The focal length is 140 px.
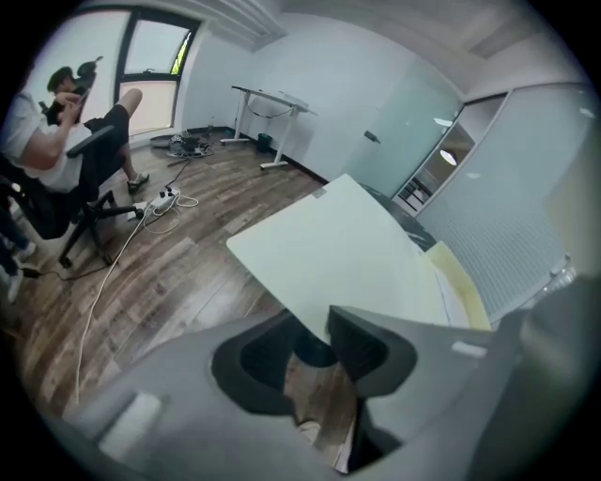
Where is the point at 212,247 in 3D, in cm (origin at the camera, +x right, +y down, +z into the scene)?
(-60.1, 5.8, 82.2)

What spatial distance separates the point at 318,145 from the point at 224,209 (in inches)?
67.45

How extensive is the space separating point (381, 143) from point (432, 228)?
1.350 metres

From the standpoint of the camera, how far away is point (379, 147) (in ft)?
5.219

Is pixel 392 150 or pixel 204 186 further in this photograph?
pixel 392 150

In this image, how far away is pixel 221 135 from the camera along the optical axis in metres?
2.050

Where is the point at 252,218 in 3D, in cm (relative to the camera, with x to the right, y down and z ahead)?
(-44.3, -16.7, 112.6)

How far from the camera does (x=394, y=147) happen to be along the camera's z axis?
1537 millimetres

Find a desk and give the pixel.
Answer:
(273,97)

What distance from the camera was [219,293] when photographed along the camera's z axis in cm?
67.3

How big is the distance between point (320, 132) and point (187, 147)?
180.9 centimetres

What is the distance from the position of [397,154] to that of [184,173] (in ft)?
8.436

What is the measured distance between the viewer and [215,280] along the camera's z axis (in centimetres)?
70.7

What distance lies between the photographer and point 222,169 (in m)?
1.399

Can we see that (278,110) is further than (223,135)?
No

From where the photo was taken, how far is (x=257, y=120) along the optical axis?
2.034 metres

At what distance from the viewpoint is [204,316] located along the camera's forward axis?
0.570 m

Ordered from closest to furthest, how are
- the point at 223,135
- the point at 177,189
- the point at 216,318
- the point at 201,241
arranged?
the point at 216,318 → the point at 201,241 → the point at 177,189 → the point at 223,135
